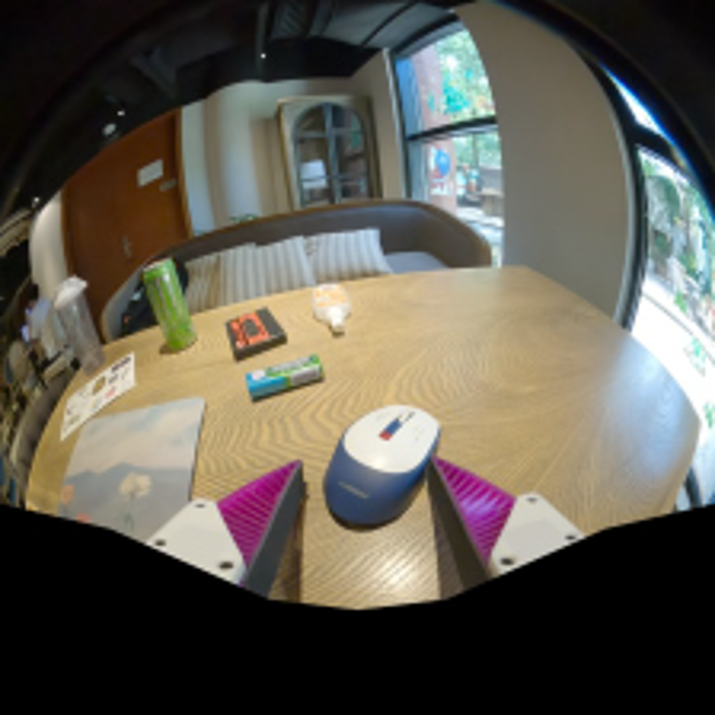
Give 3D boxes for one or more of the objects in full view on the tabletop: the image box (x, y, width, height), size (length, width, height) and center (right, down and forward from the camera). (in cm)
1. blue and white computer mouse: [326, 405, 114, 122], [9.3, 5.7, 4.1], [2.0, 7.7, 18.6] cm

